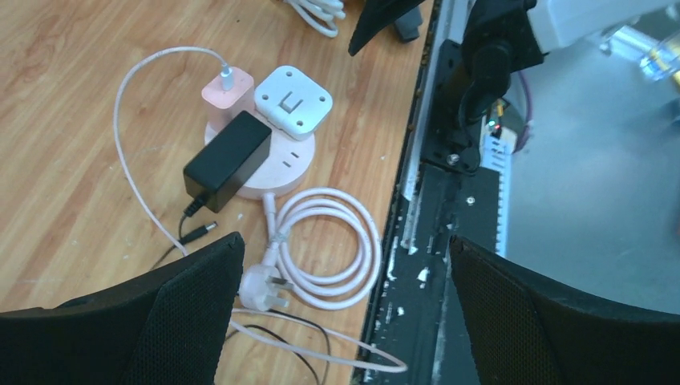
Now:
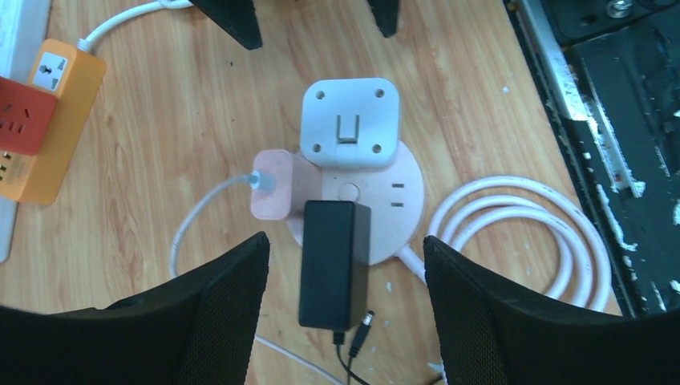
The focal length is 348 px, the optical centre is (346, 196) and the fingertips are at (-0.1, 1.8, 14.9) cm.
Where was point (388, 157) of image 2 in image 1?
[302, 133]
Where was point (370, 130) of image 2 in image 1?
[302, 112]
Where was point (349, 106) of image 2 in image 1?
[300, 91]
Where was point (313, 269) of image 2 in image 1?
[218, 147]
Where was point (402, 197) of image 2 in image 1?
[292, 163]
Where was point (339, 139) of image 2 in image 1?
[281, 103]
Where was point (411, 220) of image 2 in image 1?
[288, 179]
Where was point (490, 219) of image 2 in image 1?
[332, 212]
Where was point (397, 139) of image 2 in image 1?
[313, 128]
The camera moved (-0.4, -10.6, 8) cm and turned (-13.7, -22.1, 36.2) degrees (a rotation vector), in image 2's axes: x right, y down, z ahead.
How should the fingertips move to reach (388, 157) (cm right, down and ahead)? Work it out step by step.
In image 1: (302, 133)
Lens distortion: small
Without the rotation = (302, 133) rotated by (13.7, 22.1, -36.2) degrees = (373, 45)
Parallax in y = 45 - 157 = -112 px
Pixels from centre = 45 - 196 = -151 px
Depth = (focal length × move down - pixels from centre × move ahead) / parallax = (348 × (-10.6) - (-151) × 8) / (-112) = (-3688.8 - (-1208)) / (-112) = -2480.8 / (-112) = 22.2 cm
Right of the camera = (x - centre x) × depth / focal length = (388 - 346) × 22.2 / 348 = 2.7 cm
Down from the camera = (y - centre y) × depth / focal length = (157 - 196) × 22.2 / 348 = -2.5 cm
Offset = (right, down, depth) - fingertips = (2.7, -2.5, 22.2) - (-0.1, 1.8, 14.9) = (2.8, -4.3, 7.3) cm
Is that point where the fingertips would close? no
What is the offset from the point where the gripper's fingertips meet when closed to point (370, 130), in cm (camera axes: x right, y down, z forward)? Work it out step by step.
In image 1: (302, 112)
Lens distortion: small
Without the rotation = (302, 112) rotated by (13.7, 22.1, -36.2) degrees = (359, 26)
Parallax in y = 26 - 130 = -104 px
Pixels from centre = 26 - 196 = -170 px
Depth = (focal length × move down - pixels from centre × move ahead) / parallax = (348 × (-10.6) - (-170) × 8) / (-104) = (-3688.8 - (-1360)) / (-104) = -2328.8 / (-104) = 22.4 cm
Right of the camera = (x - centre x) × depth / focal length = (370 - 346) × 22.4 / 348 = 1.5 cm
Down from the camera = (y - centre y) × depth / focal length = (130 - 196) × 22.4 / 348 = -4.2 cm
Offset = (right, down, depth) - fingertips = (1.5, -4.2, 22.4) - (-0.1, 1.8, 14.9) = (1.6, -6.0, 7.5) cm
Is that point where the fingertips would close? no
